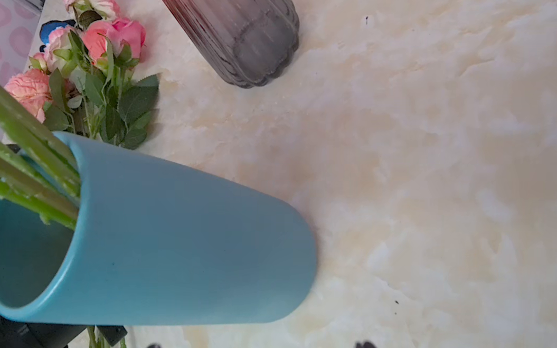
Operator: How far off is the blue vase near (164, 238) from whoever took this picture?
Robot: 15.6cm.
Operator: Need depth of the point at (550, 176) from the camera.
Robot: 25.2cm.
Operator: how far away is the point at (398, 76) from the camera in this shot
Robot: 31.6cm.
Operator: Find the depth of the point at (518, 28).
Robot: 28.3cm.
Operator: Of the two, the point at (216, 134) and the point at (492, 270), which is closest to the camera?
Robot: The point at (492, 270).
